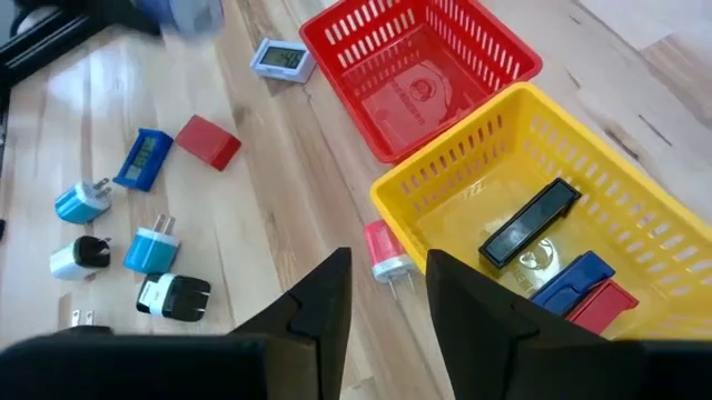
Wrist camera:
1. To move the view from the red block at (204, 138) over to the small blue block at (560, 295), should the frame pan right or left?
right
2. To push the red block at (204, 138) away from the small blue block at (560, 295), should I put my hand on the right or left side of the red block at (204, 138), as seen from the camera?
right
3. Using a heat-style depth colormap where near is light and far is dark, would the red block at (204, 138) or the small blue block at (560, 295) be the darker patch? Answer the red block at (204, 138) or the small blue block at (560, 295).
the red block
4. Which way should the black bar at (552, 201) slide to reach the nearer side edge of the photo, left or right?
right
5. If someone wrongly assumed the small blue block at (560, 295) and the red block at (204, 138) were equally far from the camera, would they overestimate or underestimate how big the small blue block at (560, 295) is compared with the red block at (204, 138)?
overestimate
